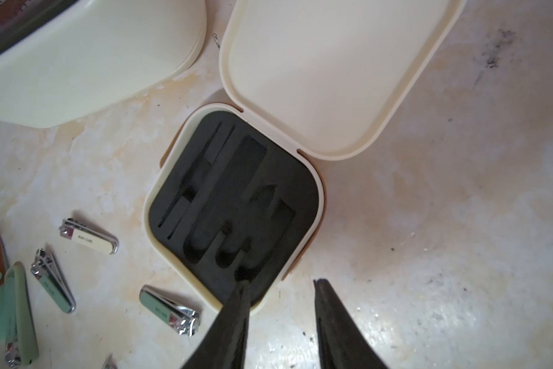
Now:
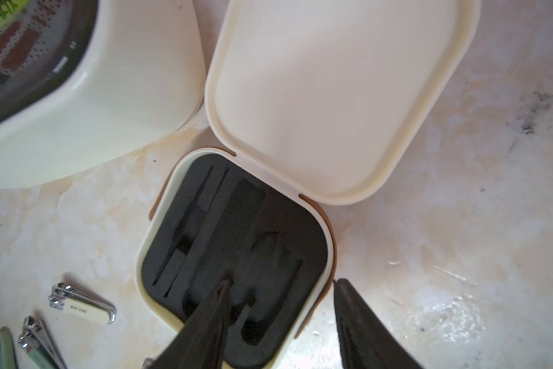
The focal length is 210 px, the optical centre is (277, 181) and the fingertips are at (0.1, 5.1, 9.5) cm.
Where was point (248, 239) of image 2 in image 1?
[247, 191]
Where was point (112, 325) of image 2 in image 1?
[115, 255]
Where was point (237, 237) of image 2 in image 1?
[238, 189]
